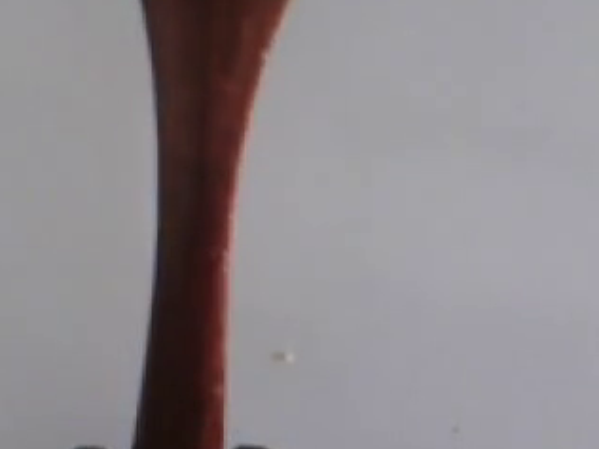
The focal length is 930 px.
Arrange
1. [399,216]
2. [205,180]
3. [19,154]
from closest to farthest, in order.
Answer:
[205,180] < [19,154] < [399,216]

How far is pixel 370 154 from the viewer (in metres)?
0.15

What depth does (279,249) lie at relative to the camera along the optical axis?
0.496 feet

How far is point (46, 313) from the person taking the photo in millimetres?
140

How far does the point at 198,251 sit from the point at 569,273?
91 mm

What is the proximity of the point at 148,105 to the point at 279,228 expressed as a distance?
0.094ft

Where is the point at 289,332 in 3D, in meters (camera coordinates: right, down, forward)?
(-0.002, 0.018, 0.153)

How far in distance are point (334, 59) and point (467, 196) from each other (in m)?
0.03

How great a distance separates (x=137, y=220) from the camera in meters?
0.14

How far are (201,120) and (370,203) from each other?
0.209 ft

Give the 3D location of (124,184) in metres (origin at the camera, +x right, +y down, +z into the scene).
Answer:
(-0.027, -0.006, 0.142)

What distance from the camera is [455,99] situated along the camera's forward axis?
15.9cm

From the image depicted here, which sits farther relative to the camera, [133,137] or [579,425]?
[579,425]

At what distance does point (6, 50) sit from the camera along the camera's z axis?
135 millimetres

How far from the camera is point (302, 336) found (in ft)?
0.51

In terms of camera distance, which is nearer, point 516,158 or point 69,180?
point 69,180

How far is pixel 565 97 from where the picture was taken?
6.49 inches
